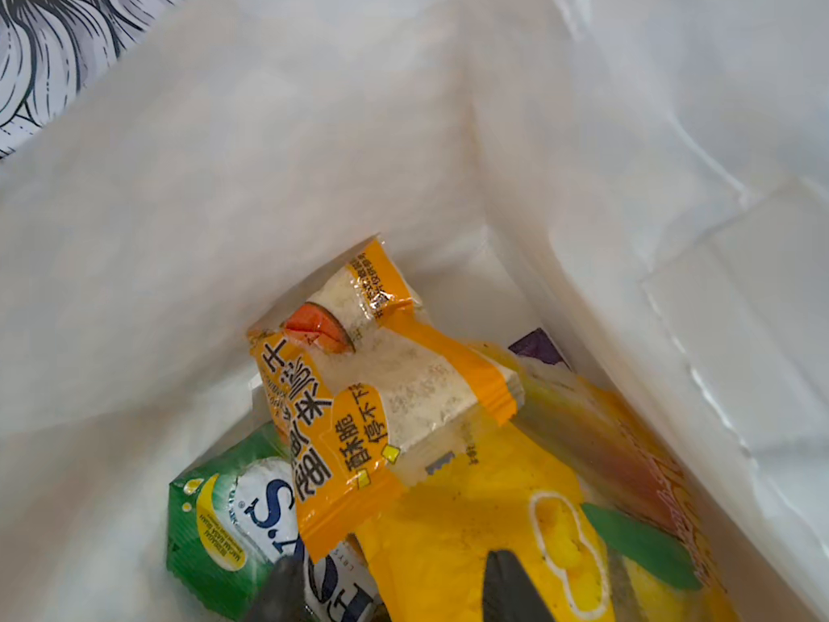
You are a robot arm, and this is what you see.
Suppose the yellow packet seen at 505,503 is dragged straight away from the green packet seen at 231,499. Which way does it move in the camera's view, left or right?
right
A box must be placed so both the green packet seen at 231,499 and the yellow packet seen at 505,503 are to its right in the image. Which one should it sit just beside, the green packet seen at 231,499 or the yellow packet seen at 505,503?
the green packet
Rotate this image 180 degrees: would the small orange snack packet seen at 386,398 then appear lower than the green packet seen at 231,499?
yes
